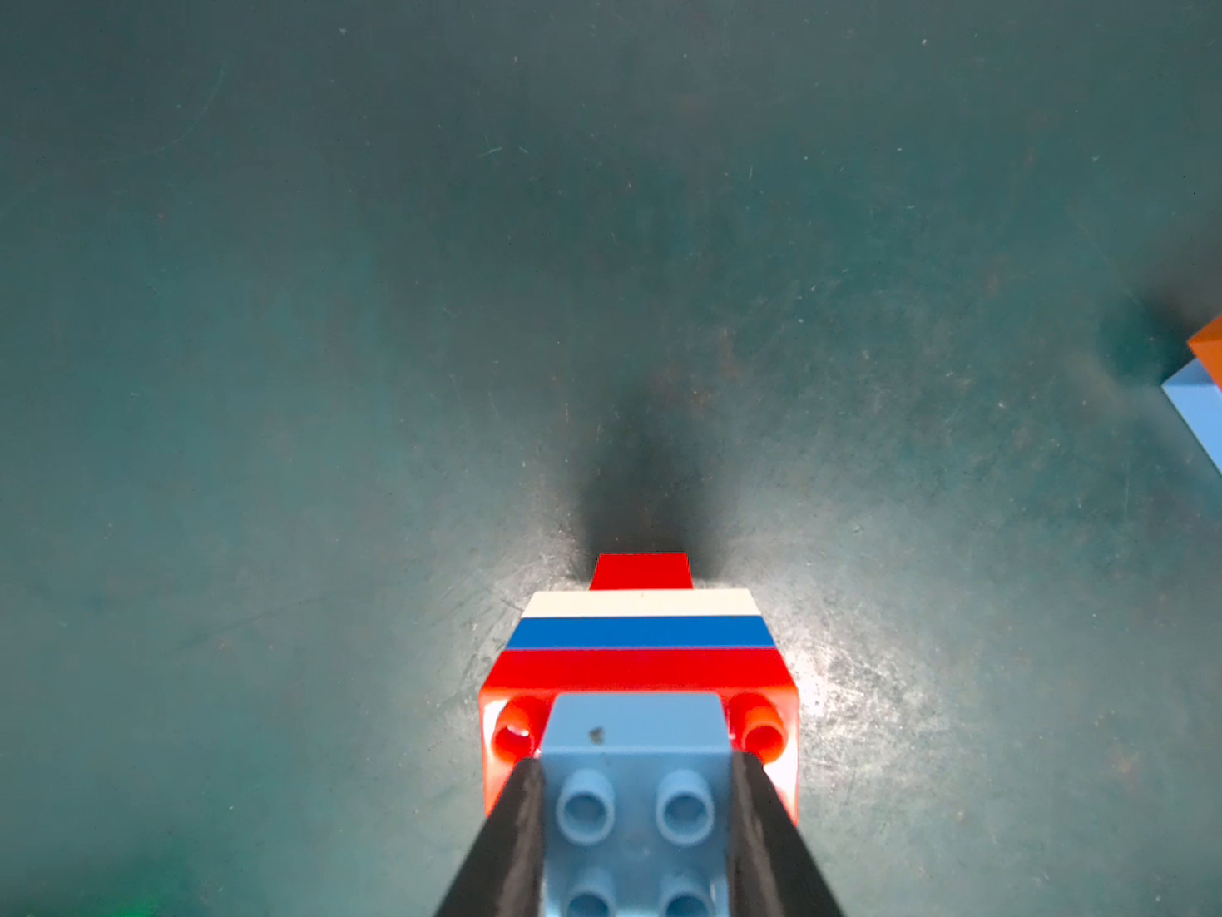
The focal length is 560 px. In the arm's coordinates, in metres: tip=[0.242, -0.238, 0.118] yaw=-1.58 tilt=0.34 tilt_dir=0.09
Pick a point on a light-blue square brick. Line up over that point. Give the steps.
Light-blue square brick: pixel (635, 821)
Where the gripper would land: (632, 803)
Gap right in the image ~ 0.001 m
Gap up in the image ~ 0.003 m
Image right, in the arm's axes = (cos(yaw), sin(yaw)) = (cos(-1.58), sin(-1.58)) = (-0.009, -1.000)
Image up, in the arm's axes = (-sin(yaw), cos(yaw)) = (1.000, -0.009)
Move = gap right * image right + gap up * image up = 0.001 * (-0.009, -1.000) + 0.003 * (1.000, -0.009) = (0.003, -0.001) m
Target = tip + move = (0.242, -0.238) + (0.003, -0.001) = (0.245, -0.239) m
Length of the move = sqrt(0.003**2 + (-0.001)**2) = 0.003 m
Already lined up (within 0.02 m)? 0.003 < 0.02, so yes
